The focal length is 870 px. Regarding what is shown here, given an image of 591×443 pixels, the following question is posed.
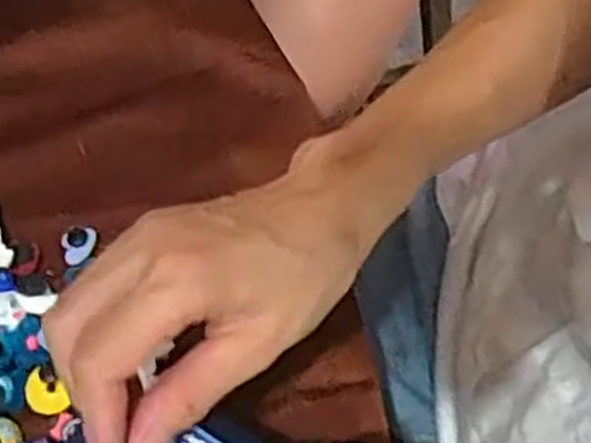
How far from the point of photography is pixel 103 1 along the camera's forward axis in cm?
51.3

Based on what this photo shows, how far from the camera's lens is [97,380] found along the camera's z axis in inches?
11.26

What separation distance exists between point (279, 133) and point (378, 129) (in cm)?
15.2

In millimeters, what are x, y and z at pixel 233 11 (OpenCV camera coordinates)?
(-37, -126, 515)

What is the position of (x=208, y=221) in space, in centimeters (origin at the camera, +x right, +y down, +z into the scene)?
(-3.1, 0.0, 31.0)

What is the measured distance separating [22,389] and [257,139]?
184 millimetres

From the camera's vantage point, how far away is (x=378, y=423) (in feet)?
1.447

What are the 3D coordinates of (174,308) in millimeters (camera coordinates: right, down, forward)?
(-41, 29, 290)

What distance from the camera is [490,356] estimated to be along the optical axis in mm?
475

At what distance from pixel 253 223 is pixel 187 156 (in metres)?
0.174

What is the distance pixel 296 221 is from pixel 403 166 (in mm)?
52

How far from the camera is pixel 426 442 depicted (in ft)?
1.760

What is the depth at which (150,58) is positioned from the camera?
1.637 feet

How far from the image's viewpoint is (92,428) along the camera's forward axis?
0.295m

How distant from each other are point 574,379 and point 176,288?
219mm

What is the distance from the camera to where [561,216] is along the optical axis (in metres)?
0.459

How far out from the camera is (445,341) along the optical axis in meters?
0.519

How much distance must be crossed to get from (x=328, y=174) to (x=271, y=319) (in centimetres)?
6.3
